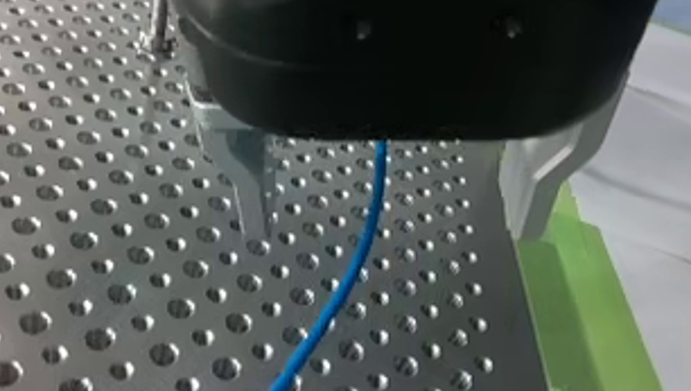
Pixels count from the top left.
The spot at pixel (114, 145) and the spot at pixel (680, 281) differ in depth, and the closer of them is the spot at pixel (114, 145).
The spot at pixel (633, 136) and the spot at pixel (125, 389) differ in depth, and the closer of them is the spot at pixel (125, 389).
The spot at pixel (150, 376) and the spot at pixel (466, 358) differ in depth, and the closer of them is the spot at pixel (150, 376).
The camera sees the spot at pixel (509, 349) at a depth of 26.2 cm.
